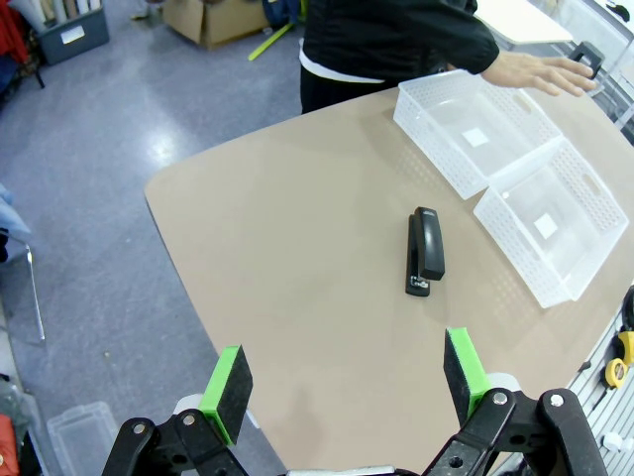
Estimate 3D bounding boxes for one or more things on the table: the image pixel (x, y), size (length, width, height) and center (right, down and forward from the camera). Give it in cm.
black stapler: [425, 258], [11.0, 3.4, 5.8], [13.9, 1.5, 45.6] cm

